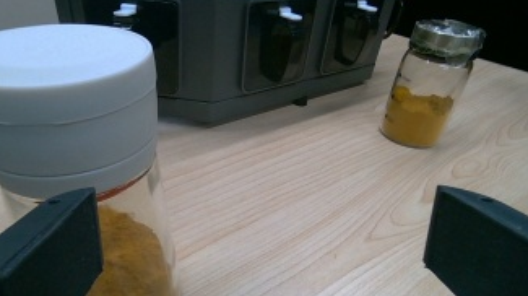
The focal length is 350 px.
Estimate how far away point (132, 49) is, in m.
0.115
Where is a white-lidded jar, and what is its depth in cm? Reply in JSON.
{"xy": [69, 186], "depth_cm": 11.0}
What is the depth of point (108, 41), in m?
0.119
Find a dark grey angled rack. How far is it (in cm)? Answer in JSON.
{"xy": [231, 39], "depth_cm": 32.0}
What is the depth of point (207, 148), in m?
0.310
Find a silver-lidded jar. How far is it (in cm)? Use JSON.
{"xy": [431, 85], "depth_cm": 30.5}
